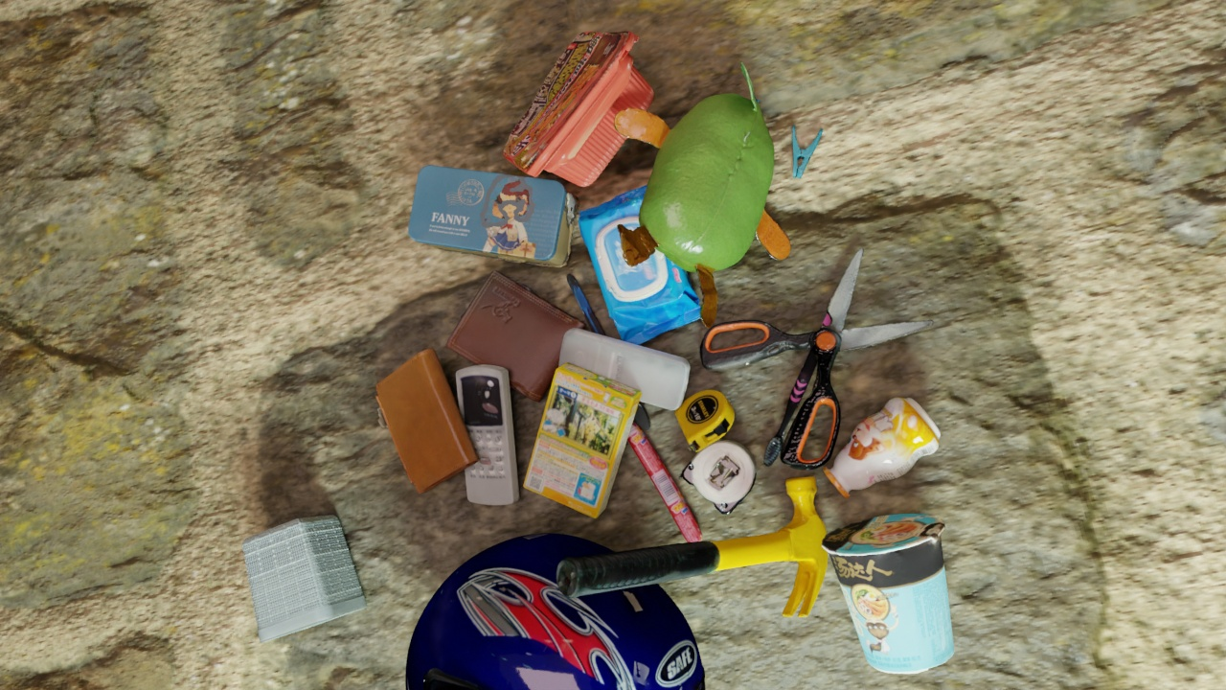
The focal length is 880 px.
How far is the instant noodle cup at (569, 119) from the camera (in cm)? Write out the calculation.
Edges: (633, 33), (532, 176)
Actual size ≈ 17.6 cm
Size in the image = √((633 - 532)² + (176 - 33)²) = 175 px
Distance from the camera = focal length × actual size / size in the image = 880 × 17.6 / 175 = 88.5 cm
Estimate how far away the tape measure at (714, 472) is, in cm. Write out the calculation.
Edges: (697, 453), (745, 496)
Actual size ≈ 6.5 cm
Size in the image = √((745 - 697)² + (496 - 453)²) = 64 px
Distance from the camera = focal length × actual size / size in the image = 880 × 6.5 / 64 = 89.4 cm
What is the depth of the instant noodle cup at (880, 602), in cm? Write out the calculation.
Edges: (890, 514), (890, 673)
Actual size ≈ 14.5 cm
Size in the image = 673 - 514 = 159 px
Distance from the camera = focal length × actual size / size in the image = 880 × 14.5 / 159 = 80.3 cm
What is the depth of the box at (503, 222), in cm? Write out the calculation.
Edges: (412, 204), (578, 231)
Actual size ≈ 18.1 cm
Size in the image = √((578 - 412)² + (231 - 204)²) = 168 px
Distance from the camera = focal length × actual size / size in the image = 880 × 18.1 / 168 = 94.8 cm
